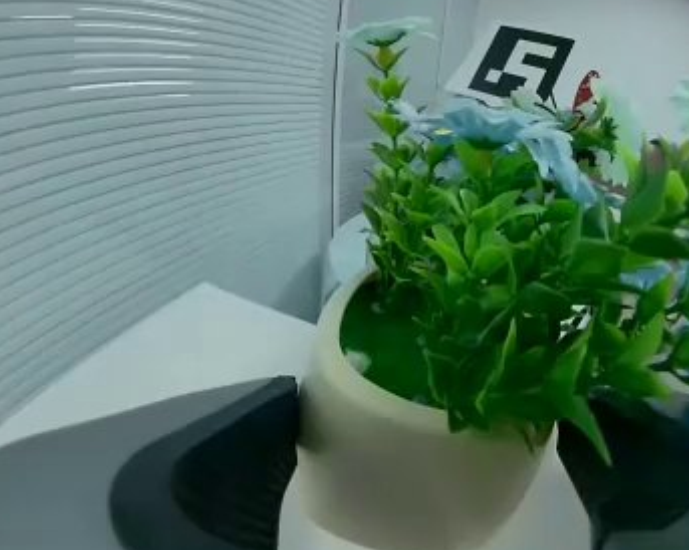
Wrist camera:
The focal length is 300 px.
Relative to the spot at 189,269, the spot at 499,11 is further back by 121.9 centimeters.
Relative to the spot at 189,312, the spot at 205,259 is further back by 16.1 centimeters.
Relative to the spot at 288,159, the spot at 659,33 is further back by 41.9 centimeters.
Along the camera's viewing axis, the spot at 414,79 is 122.3 centimeters out.
